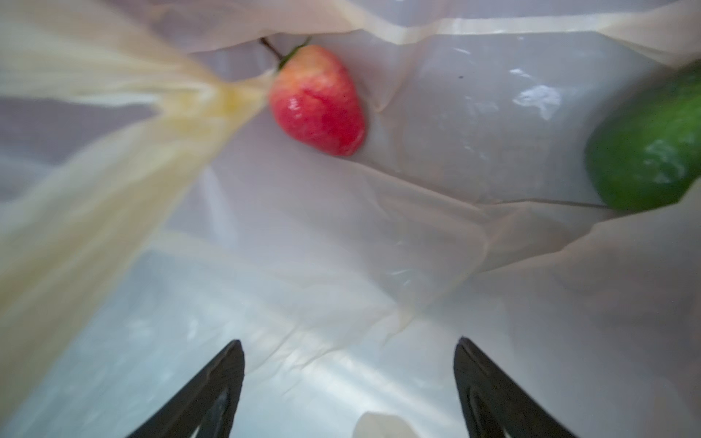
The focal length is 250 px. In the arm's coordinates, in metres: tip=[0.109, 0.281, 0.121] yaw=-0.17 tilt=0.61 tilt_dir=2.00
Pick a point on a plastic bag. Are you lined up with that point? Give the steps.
Plastic bag: at (315, 257)
Where the gripper would land, going straight down: (393, 283)
Gap right in the picture ≈ -0.070 m
Gap up in the picture ≈ 0.016 m
Picture right, in the arm's axes = (cos(yaw), sin(yaw)) = (cos(-0.17), sin(-0.17)) = (0.986, -0.169)
Picture up, in the arm's axes = (-sin(yaw), cos(yaw)) = (0.169, 0.986)
Move = gap right × picture right + gap up × picture up = -0.070 × (0.986, -0.169) + 0.016 × (0.169, 0.986) = (-0.066, 0.028) m
New position = tip + move = (0.109, 0.281) + (-0.066, 0.028) = (0.043, 0.309) m
Distance to move = √((-0.066)² + 0.028²) = 0.072 m
Lined up (within 0.02 m)? 0.072 ≥ 0.02, so no
